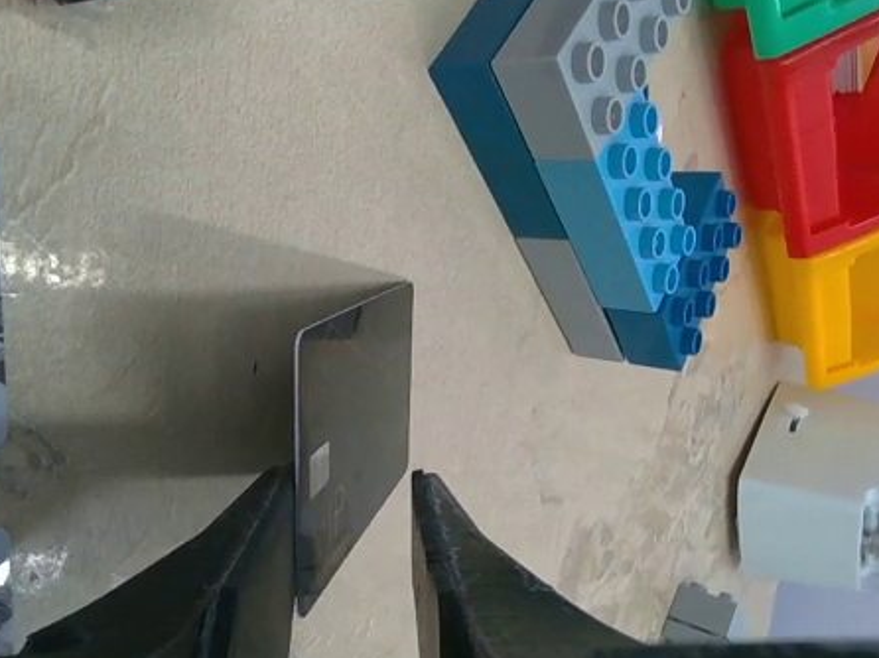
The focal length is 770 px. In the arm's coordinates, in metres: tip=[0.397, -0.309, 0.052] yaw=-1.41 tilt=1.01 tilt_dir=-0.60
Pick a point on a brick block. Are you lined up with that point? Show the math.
Brick block: at (600, 138)
Spot straight below the gripper: (322, 476)
Gap right in the image ≈ 0.085 m
Gap up in the image ≈ 0.071 m
Image right, in the arm's axes = (cos(yaw), sin(yaw)) = (cos(-1.41), sin(-1.41)) = (0.160, -0.987)
Image up, in the arm's axes = (-sin(yaw), cos(yaw)) = (0.987, 0.160)
Move = gap right × image right + gap up × image up = 0.085 × (0.160, -0.987) + 0.071 × (0.987, 0.160) = (0.084, -0.073) m
New position = tip + move = (0.397, -0.309) + (0.084, -0.073) = (0.481, -0.382) m
Distance to move = √(0.084² + (-0.073)²) = 0.111 m
Lined up (within 0.02 m)? 0.111 ≥ 0.02, so no
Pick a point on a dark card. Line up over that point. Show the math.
Dark card: at (353, 414)
Spot straight below the gripper: (322, 476)
Gap right in the image ≈ 0.017 m
Gap up in the image ≈ 0.008 m
Image right, in the arm's axes = (cos(yaw), sin(yaw)) = (cos(-1.41), sin(-1.41)) = (0.160, -0.987)
Image up, in the arm's axes = (-sin(yaw), cos(yaw)) = (0.987, 0.160)
Move = gap right × image right + gap up × image up = 0.017 × (0.160, -0.987) + 0.008 × (0.987, 0.160) = (0.011, -0.015) m
New position = tip + move = (0.397, -0.309) + (0.011, -0.015) = (0.408, -0.324) m
Distance to move = √(0.011² + (-0.015)²) = 0.019 m
Already lined up (within 0.02 m)? 0.019 < 0.02, so yes
